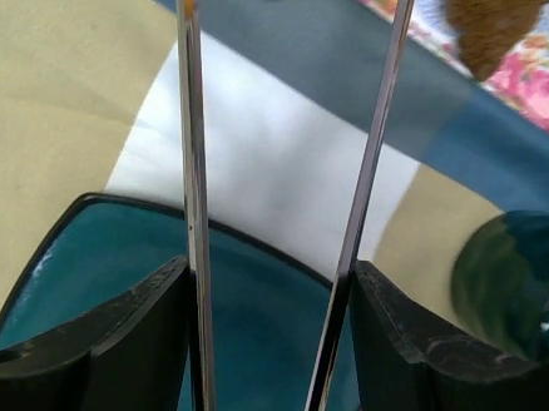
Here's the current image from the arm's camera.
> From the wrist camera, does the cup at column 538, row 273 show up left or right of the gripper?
Right.
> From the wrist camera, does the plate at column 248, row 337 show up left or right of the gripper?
Left.
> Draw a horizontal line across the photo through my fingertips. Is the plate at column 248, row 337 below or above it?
Below.
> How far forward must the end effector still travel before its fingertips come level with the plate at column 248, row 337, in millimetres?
Approximately 31 millimetres.
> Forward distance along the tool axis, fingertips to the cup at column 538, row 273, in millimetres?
Approximately 34 millimetres.
